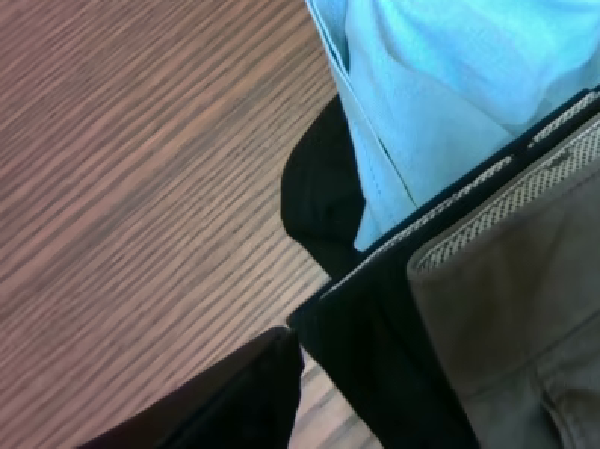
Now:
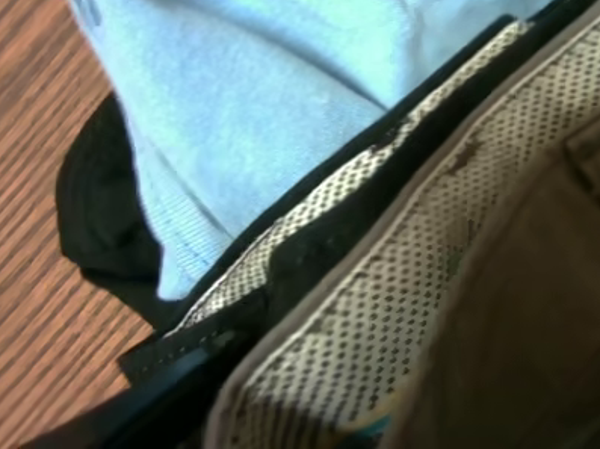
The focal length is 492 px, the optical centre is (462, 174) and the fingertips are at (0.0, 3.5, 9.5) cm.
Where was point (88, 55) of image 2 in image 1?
[300, 87]
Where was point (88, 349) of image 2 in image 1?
[276, 291]
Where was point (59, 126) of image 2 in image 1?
[272, 134]
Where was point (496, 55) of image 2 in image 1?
[583, 108]
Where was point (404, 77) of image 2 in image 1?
[530, 115]
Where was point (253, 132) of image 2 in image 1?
[444, 140]
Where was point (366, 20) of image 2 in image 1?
[511, 82]
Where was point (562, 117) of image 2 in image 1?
out of view
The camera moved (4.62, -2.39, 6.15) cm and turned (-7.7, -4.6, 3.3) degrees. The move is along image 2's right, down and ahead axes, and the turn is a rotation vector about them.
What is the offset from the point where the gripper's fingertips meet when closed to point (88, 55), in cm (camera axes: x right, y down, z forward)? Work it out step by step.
Same point in image 1: (300, 87)
Lens distortion: small
With the camera's turn undone = (300, 87) rotated by (7.7, 4.6, -3.3) degrees = (332, 28)
Parallax in x = 332 - 88 = 244 px
Pixels from centre = 332 - 462 = -130 px
Depth = (focal length * move right - pixels from centre * move ahead) / parallax = (492 * 4.62 - (-130) * 6.15) / 244 = (2273.04 - (-799.5)) / 244 = 3072.54 / 244 = 12.6 cm
Right of the camera = (x - centre x) * depth / focal length = (88 - 462) * 12.6 / 492 = -9.6 cm
Down from the camera = (y - centre y) * depth / focal length = (55 - 174) * 12.6 / 492 = -3.0 cm
Offset = (right, down, depth) - fingertips = (-9.6, -3.0, 12.6) - (0.0, 3.5, 9.5) = (-9.6, -6.5, 3.1) cm
Between the fingers? no
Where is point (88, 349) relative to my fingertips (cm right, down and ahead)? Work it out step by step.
Same point in image 1: (276, 291)
Lens distortion: small
With the camera's turn undone = (276, 291) rotated by (7.7, 4.6, -3.3) degrees = (328, 230)
Parallax in x = 328 - 88 = 240 px
Pixels from centre = 328 - 462 = -134 px
Depth = (focal length * move right - pixels from centre * move ahead) / parallax = (492 * 4.62 - (-134) * 6.15) / 240 = (2273.04 - (-824.1)) / 240 = 3097.14 / 240 = 12.9 cm
Right of the camera = (x - centre x) * depth / focal length = (88 - 462) * 12.9 / 492 = -9.8 cm
Down from the camera = (y - centre y) * depth / focal length = (349 - 174) * 12.9 / 492 = 4.6 cm
Offset = (right, down, depth) - fingertips = (-9.8, 4.6, 12.9) - (0.0, 3.5, 9.5) = (-9.8, 1.1, 3.4) cm
Between the fingers? no
